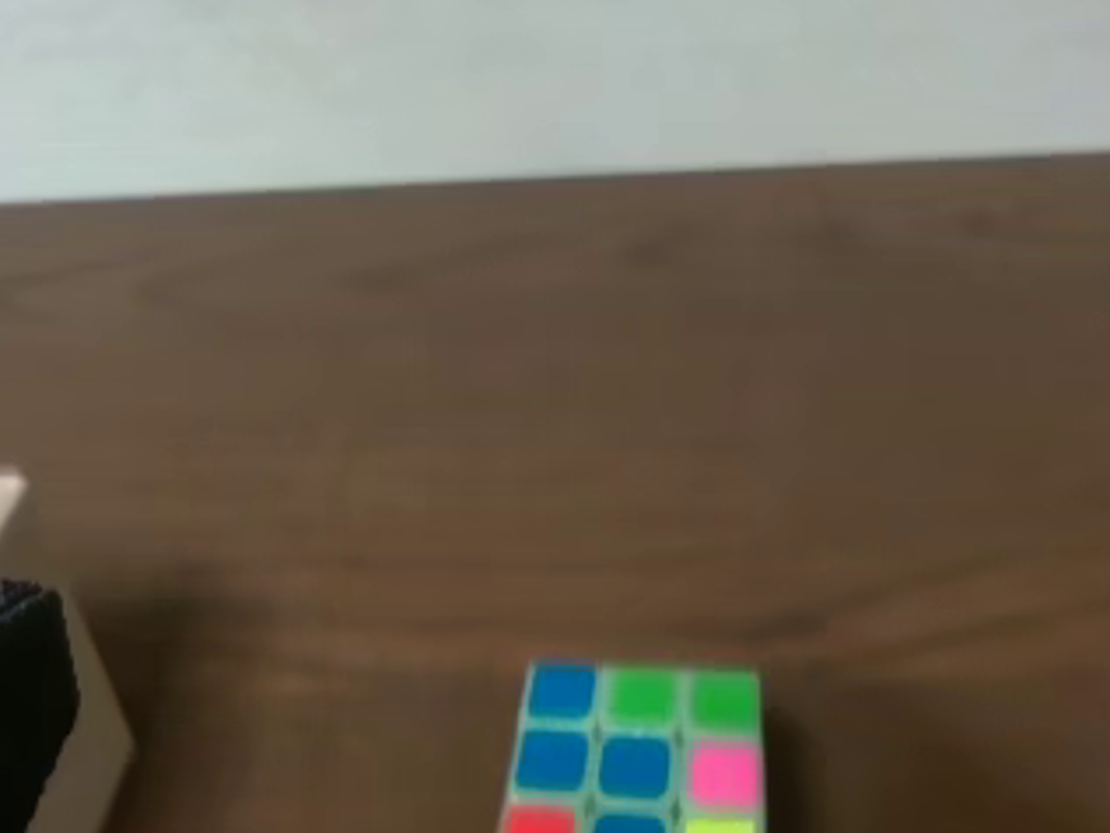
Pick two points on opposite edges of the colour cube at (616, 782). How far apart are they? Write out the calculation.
Actual size ~ 5.5 cm
Edges: (509, 782), (761, 782)
Size in pixels = 761 - 509 = 252 px
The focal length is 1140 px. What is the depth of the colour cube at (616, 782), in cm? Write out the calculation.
Distance = focal length * actual size / size in pixels = 1140 * 5.5 / 252 = 24.9 cm
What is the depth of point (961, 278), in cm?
51.8
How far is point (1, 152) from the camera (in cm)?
62.2
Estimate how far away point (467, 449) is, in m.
0.436
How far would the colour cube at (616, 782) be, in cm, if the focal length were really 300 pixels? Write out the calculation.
Distance = focal length * actual size / size in pixels = 300 * 5.5 / 252 = 6.5 cm
